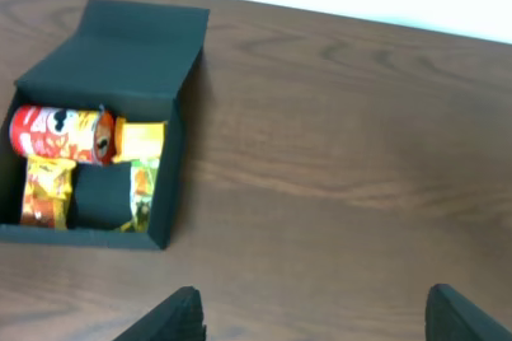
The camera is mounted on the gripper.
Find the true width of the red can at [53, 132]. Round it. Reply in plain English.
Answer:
Side to side, the width of the red can at [53, 132] is about 2 inches.
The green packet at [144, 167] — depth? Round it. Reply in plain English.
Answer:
Seen from the camera, the green packet at [144, 167] lies at a depth of 22 inches.
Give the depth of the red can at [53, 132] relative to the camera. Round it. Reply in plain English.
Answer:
The red can at [53, 132] sits 20 inches from the camera.
